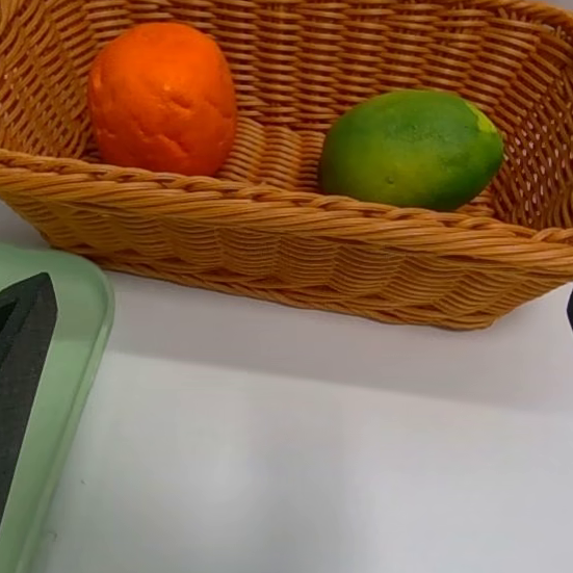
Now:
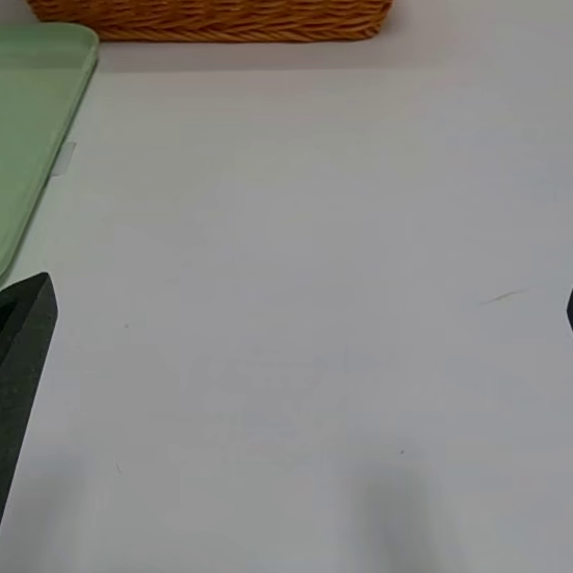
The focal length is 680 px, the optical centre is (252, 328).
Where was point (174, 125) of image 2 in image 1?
[199, 507]
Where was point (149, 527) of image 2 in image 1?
out of view
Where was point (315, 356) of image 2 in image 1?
out of view
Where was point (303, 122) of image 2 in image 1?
[378, 529]
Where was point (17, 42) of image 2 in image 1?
[10, 264]
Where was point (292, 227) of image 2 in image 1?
out of view
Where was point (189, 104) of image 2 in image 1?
[225, 456]
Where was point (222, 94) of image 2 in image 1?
[272, 433]
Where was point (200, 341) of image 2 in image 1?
out of view
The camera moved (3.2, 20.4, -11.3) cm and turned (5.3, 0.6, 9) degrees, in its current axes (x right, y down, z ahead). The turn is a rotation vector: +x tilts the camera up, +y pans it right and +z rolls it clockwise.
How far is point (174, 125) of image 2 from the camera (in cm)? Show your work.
Same point in image 1: (199, 507)
Lens distortion: small
Without the rotation = (199, 507) rotated by (-5.3, -0.6, -9) degrees = (225, 583)
Disparity in y = 583 - 125 = 458 px
Pixels from centre = 583 - 328 = 255 px
Depth = (focal length * move down - pixels from centre * move ahead) / disparity = (680 * 20.4 - 255 * (-11.3)) / 458 = (13872 - (-2881.5)) / 458 = 16753.5 / 458 = 36.6 cm
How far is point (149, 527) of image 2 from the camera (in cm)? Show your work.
Same point in image 1: out of view, so can't triangulate
Depth by eye: about 19.5 cm
